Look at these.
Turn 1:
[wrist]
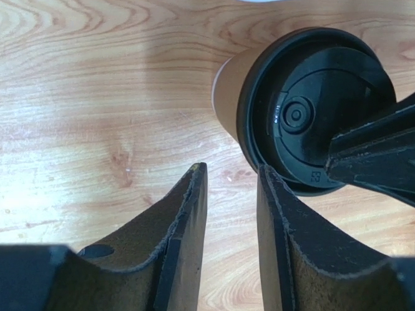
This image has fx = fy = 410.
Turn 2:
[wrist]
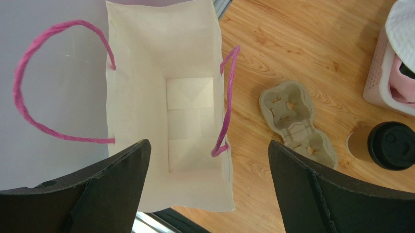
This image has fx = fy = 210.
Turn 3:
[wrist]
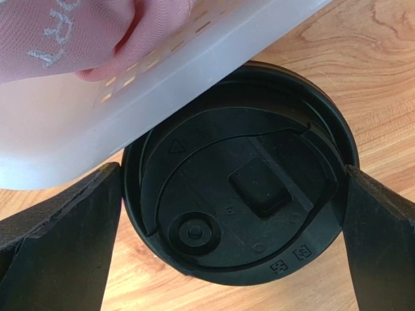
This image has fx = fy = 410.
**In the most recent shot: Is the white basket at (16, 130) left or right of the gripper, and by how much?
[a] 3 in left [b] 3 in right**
[a] 3 in left

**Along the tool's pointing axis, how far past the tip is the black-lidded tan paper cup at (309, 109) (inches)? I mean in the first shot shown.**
2 in

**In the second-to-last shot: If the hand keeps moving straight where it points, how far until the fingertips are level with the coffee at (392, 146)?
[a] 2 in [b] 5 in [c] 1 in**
[b] 5 in

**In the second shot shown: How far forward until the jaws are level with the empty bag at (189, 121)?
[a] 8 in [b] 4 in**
[a] 8 in

